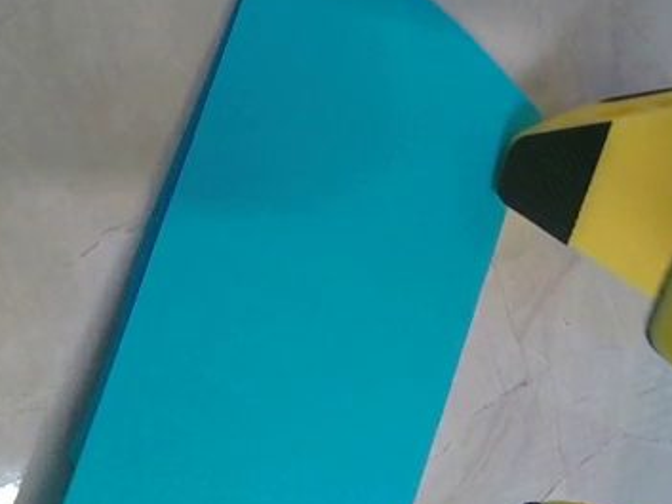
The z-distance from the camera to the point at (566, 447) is 25.3 cm.
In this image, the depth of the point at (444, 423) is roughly 19.3 cm.
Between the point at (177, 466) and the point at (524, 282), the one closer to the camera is the point at (177, 466).
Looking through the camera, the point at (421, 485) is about 19.3 cm away.
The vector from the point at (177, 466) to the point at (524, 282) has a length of 11.2 cm.
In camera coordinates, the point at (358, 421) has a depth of 16.4 cm.
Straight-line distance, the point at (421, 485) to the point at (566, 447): 7.9 cm.
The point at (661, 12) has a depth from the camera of 22.4 cm.
